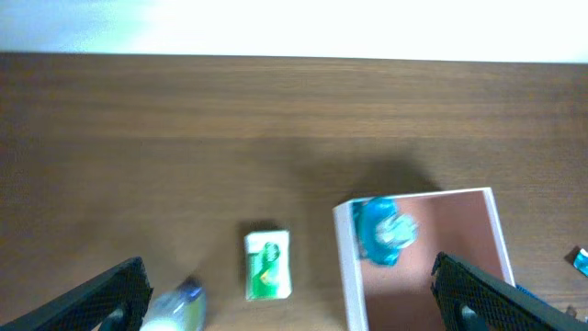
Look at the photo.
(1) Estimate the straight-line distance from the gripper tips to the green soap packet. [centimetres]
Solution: 33.9 cm
